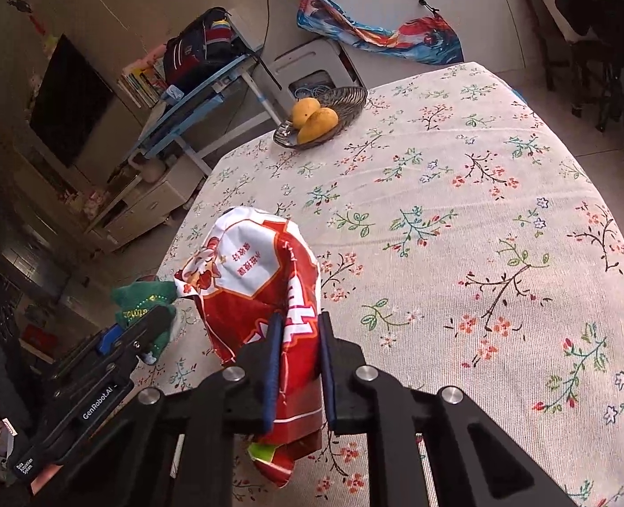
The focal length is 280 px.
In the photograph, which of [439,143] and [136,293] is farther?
[439,143]

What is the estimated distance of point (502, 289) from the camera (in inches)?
4.84

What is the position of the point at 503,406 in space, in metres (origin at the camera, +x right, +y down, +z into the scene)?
(0.090, 0.070, 0.090)

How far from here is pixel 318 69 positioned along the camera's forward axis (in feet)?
3.254

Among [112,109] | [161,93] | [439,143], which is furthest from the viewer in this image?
[112,109]

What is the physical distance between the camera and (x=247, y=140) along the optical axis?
153.4 cm

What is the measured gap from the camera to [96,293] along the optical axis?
2072 mm

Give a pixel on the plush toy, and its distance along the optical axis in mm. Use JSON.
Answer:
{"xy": [143, 303], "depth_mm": 180}

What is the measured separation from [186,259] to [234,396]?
0.302 meters

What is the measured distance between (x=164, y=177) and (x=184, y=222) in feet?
4.170

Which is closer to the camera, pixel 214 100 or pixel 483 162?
pixel 483 162

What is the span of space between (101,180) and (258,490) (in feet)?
9.230

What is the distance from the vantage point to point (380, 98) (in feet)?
1.098

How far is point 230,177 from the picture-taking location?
41.8 cm

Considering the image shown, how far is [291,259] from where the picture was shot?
0.382 ft

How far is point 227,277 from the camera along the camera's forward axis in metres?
0.124

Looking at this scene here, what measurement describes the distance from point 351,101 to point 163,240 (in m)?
1.676

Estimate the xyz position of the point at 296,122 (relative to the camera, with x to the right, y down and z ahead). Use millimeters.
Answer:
(-22, -193, 372)
